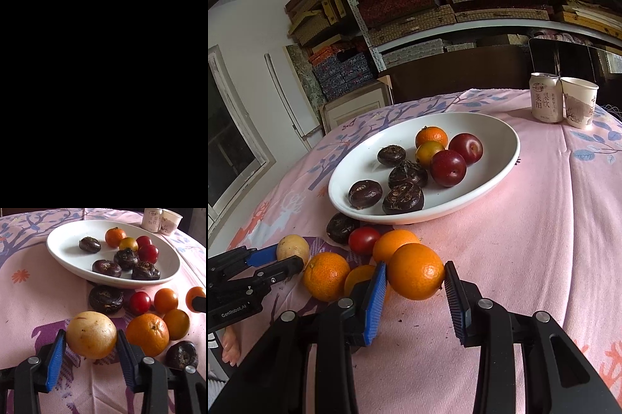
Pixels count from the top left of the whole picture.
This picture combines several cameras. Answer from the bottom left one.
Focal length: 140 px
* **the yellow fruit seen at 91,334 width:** 4.0 centimeters
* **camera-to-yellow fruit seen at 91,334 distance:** 10.3 centimeters
